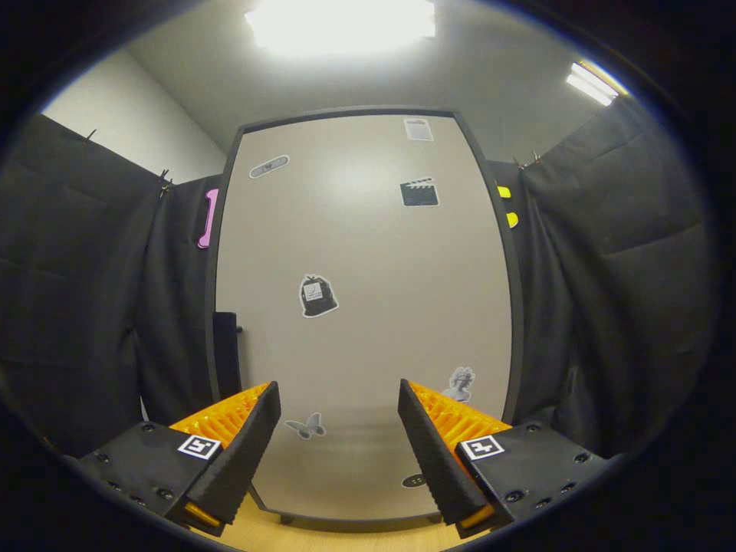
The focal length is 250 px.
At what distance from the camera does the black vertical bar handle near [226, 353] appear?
23.1 centimetres

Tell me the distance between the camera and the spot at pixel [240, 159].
31.9 centimetres

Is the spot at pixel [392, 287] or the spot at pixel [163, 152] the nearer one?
The spot at pixel [392, 287]

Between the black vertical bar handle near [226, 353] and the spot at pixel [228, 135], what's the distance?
253.8 centimetres

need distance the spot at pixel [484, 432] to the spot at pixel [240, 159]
45.9 centimetres

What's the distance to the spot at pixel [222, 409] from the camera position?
8.9 centimetres

